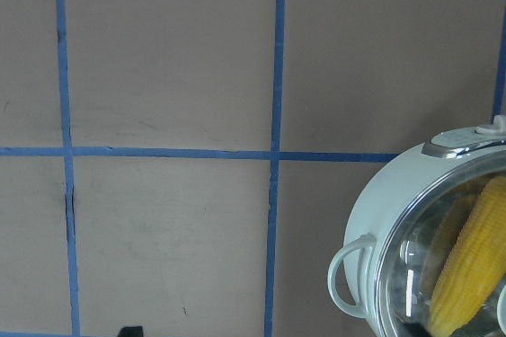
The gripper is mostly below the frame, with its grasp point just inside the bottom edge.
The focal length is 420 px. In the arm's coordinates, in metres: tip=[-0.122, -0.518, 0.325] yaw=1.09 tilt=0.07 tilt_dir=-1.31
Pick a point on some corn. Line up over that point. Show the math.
Corn: at (487, 245)
Where the gripper would land: (261, 190)
Gap right in the picture ≈ 0.209 m
Gap up in the picture ≈ -0.038 m
Picture right, in the arm's axes = (cos(yaw), sin(yaw)) = (cos(1.09), sin(1.09)) = (0.462, 0.887)
Picture up, in the arm's axes = (-sin(yaw), cos(yaw)) = (-0.887, 0.462)
Move = gap right * picture right + gap up * picture up = 0.209 * (0.462, 0.887) + (-0.038) * (-0.887, 0.462) = (0.130, 0.168) m
Target = tip + move = (-0.122, -0.518) + (0.130, 0.168) = (0.008, -0.350) m
Length of the move = sqrt(0.130^2 + 0.168^2) = 0.212 m
Already lined up (within 0.02 m)? 0.212 >= 0.02, so no
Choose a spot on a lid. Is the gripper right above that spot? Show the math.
Lid: at (449, 266)
Where the gripper would land: (261, 190)
Gap right in the picture ≈ 0.186 m
Gap up in the picture ≈ -0.065 m
Picture right, in the arm's axes = (cos(yaw), sin(yaw)) = (cos(1.09), sin(1.09)) = (0.462, 0.887)
Picture up, in the arm's axes = (-sin(yaw), cos(yaw)) = (-0.887, 0.462)
Move = gap right * picture right + gap up * picture up = 0.186 * (0.462, 0.887) + (-0.065) * (-0.887, 0.462) = (0.144, 0.135) m
Target = tip + move = (-0.122, -0.518) + (0.144, 0.135) = (0.022, -0.383) m
Length of the move = sqrt(0.144^2 + 0.135^2) = 0.197 m
Lined up (within 0.02 m)? 0.197 >= 0.02, so no
